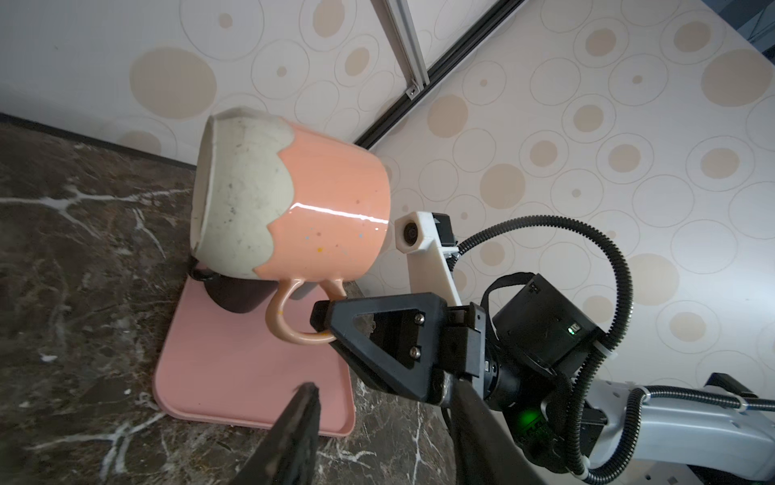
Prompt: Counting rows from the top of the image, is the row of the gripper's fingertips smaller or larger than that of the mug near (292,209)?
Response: The row number is larger for the gripper's fingertips.

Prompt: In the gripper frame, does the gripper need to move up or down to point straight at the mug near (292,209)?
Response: Move the gripper up.

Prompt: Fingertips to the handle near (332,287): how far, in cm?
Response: About 8.5 cm from the handle near (332,287).

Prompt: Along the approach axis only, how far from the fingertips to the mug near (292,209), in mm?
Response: 59 mm from the fingertips.

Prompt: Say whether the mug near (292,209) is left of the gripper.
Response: yes

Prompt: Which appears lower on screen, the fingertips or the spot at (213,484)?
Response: The spot at (213,484) is lower in the photo.

